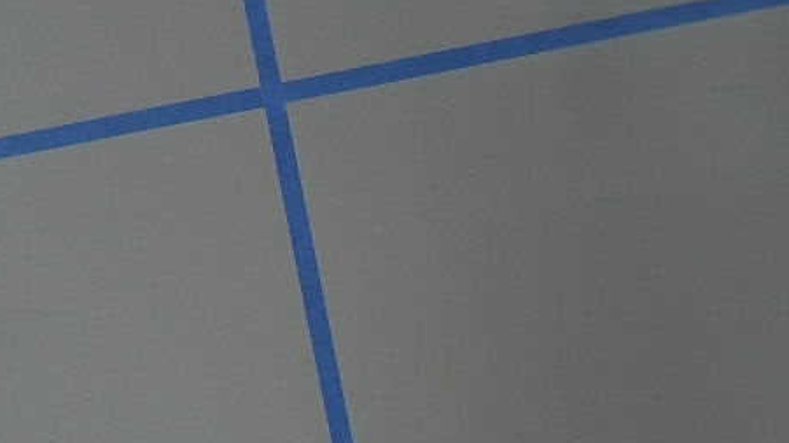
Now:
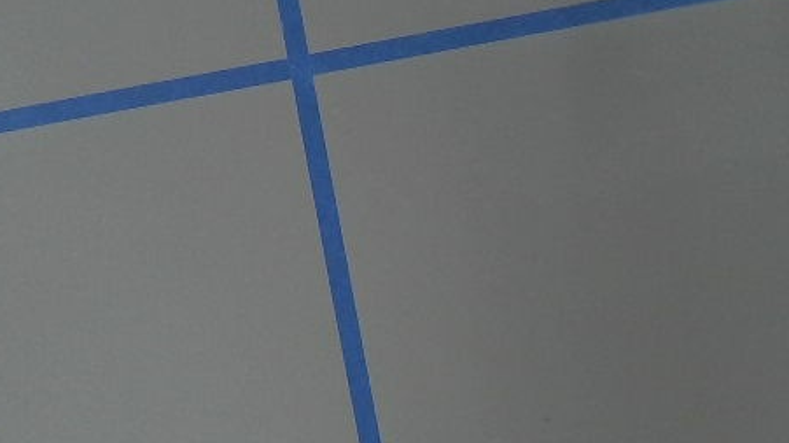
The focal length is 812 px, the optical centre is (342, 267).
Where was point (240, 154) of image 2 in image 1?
[215, 181]
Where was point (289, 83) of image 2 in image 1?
[262, 111]
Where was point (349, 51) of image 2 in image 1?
[319, 79]
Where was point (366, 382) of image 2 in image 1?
[341, 401]
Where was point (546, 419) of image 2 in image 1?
[517, 434]
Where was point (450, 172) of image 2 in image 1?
[420, 195]
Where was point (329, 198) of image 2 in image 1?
[303, 222]
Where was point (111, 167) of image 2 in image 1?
[89, 194]
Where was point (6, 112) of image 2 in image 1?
out of view
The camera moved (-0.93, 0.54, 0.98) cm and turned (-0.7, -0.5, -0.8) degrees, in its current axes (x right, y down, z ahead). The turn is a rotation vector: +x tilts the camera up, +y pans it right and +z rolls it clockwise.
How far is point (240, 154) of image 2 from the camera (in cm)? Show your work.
In image 1: (215, 181)
Lens distortion: small
With the camera's turn undone = (215, 181) rotated by (0.7, 0.5, 0.8) degrees = (223, 169)
Shift in x = 223 − 240 = -17 px
Pixels from centre = 223 − 342 = -119 px
Depth = (focal length × move right − pixels from centre × move ahead) / shift = (812 × (-0.93) − (-119) × 0.98) / (-17) = (-755.16 − (-116.62)) / (-17) = -638.54 / (-17) = 37.6 cm
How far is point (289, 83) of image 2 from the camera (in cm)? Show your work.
In image 1: (262, 111)
Lens distortion: small
With the camera's turn undone = (262, 111) rotated by (0.7, 0.5, 0.8) degrees = (271, 100)
Shift in x = 271 − 289 = -18 px
Pixels from centre = 271 − 342 = -71 px
Depth = (focal length × move right − pixels from centre × move ahead) / shift = (812 × (-0.93) − (-71) × 0.98) / (-18) = (-755.16 − (-69.58)) / (-18) = -685.58 / (-18) = 38.1 cm
